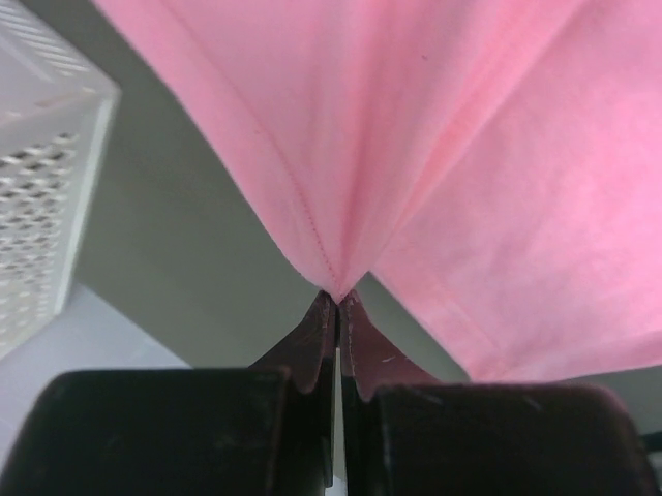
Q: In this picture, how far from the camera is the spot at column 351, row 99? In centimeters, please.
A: 15.1
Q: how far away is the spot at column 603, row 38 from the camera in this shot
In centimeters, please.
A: 11.7
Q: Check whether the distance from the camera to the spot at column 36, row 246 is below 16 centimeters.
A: No
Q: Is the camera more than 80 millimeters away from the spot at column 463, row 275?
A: Yes
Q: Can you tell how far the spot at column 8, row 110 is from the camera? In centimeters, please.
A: 15.7
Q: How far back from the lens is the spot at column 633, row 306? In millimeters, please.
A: 161
